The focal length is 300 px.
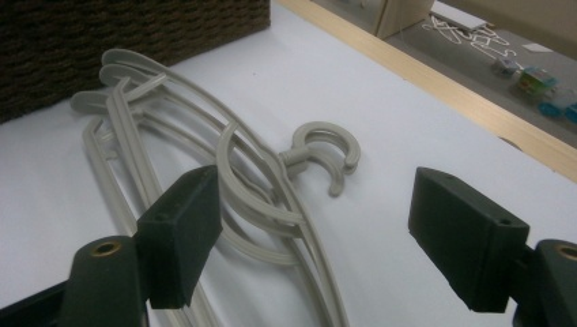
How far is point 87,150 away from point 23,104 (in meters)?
0.091

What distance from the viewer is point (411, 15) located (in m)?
1.848

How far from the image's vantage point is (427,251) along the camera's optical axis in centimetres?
9.3

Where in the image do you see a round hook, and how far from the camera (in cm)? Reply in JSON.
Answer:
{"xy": [324, 154], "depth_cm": 29.6}

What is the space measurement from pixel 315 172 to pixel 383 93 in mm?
162

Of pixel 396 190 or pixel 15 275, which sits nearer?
pixel 15 275

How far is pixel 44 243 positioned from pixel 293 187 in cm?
20.0

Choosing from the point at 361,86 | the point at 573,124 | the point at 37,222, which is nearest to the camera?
the point at 37,222

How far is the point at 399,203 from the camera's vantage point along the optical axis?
27.4 centimetres

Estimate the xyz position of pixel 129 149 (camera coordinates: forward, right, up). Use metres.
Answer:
(0.266, -0.142, 0.014)

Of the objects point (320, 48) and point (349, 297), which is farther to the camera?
point (320, 48)

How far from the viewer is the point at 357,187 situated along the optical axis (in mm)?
283

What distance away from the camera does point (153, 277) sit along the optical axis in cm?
6.9

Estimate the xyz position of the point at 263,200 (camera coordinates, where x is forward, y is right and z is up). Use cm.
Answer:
(25.2, -2.0, -3.1)

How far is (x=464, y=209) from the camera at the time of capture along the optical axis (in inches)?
3.04

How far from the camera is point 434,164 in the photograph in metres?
0.308

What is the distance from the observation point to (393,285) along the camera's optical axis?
22.7 centimetres

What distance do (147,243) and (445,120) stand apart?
368mm
